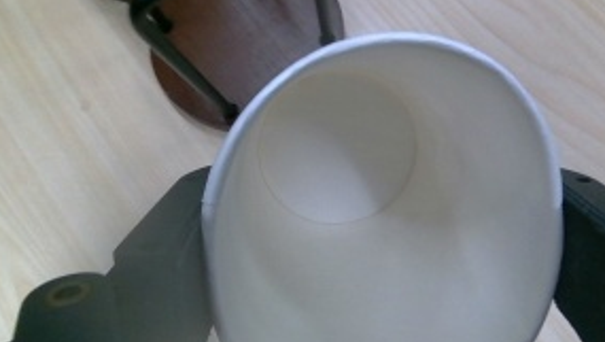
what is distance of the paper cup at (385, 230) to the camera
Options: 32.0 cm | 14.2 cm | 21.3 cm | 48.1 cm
14.2 cm
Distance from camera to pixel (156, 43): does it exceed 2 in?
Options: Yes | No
Yes
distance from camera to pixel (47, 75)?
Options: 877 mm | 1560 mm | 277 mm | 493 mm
277 mm
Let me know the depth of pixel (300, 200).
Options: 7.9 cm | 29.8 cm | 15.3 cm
15.3 cm
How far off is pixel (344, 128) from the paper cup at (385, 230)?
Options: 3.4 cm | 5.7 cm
3.4 cm
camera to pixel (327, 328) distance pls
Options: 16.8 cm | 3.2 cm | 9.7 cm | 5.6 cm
9.7 cm
